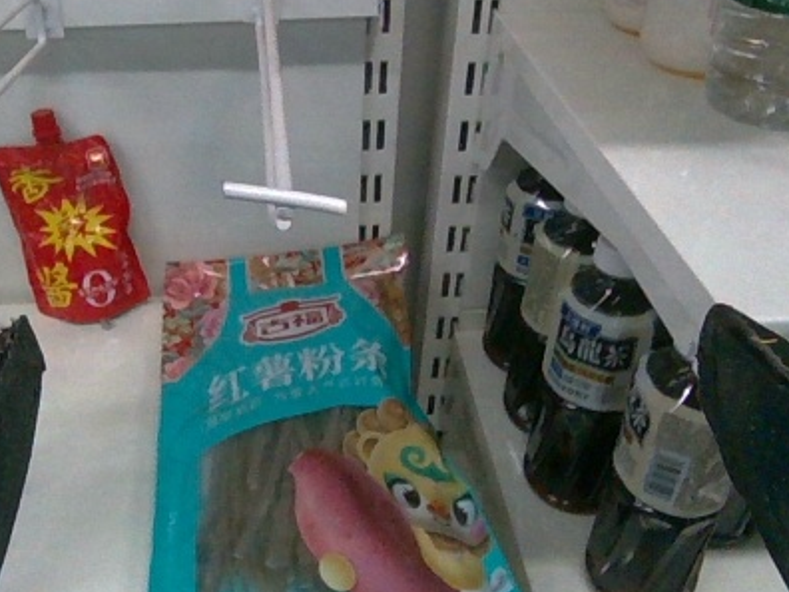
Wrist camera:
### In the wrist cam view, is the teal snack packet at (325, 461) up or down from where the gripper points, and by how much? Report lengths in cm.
down 30 centimetres

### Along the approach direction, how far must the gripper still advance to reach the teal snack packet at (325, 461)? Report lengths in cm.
roughly 24 centimetres

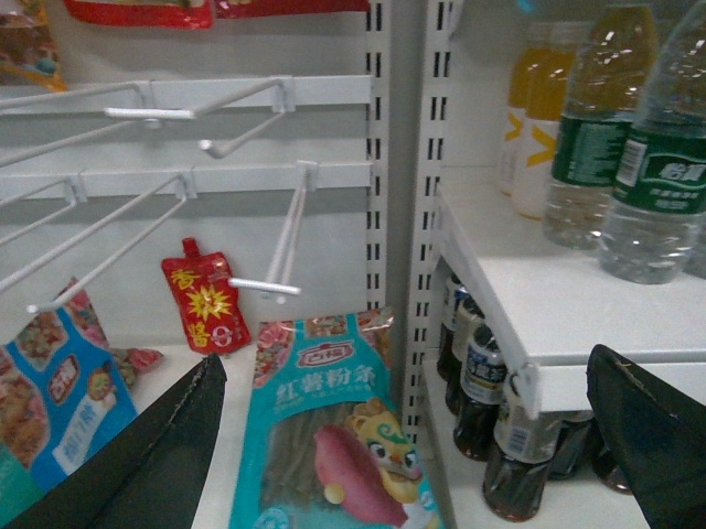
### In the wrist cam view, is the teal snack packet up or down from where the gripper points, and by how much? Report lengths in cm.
down 31 centimetres

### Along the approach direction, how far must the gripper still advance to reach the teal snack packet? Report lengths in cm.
roughly 23 centimetres

